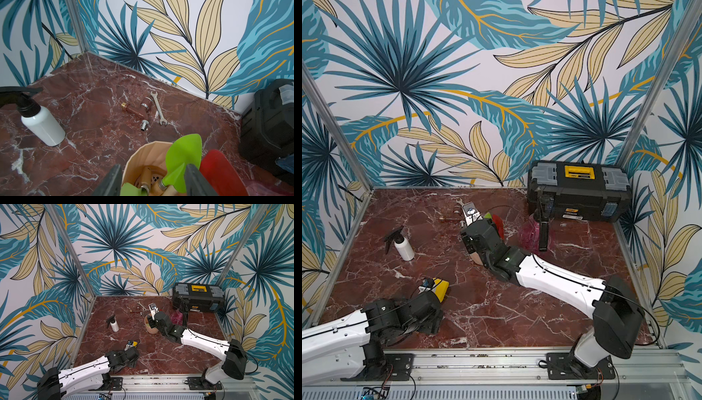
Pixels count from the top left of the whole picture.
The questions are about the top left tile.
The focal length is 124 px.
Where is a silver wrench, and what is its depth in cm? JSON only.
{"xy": [158, 107], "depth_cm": 45.0}
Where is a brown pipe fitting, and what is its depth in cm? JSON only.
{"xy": [138, 111], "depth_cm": 41.0}
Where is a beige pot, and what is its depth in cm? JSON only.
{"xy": [146, 151], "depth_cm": 25.4}
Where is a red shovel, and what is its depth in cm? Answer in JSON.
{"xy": [220, 173], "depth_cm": 15.5}
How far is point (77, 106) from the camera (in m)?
0.420
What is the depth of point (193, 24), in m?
0.406
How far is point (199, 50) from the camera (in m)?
0.443
